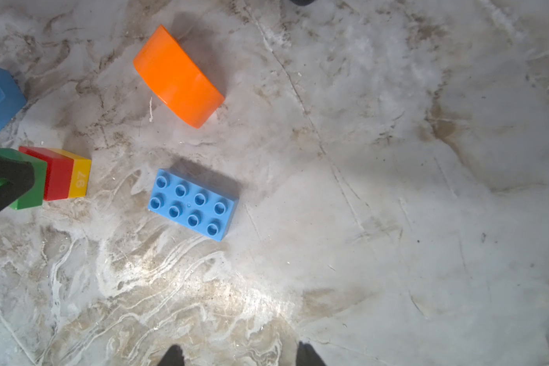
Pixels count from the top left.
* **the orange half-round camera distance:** 17.2cm
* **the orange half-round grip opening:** 3.1cm
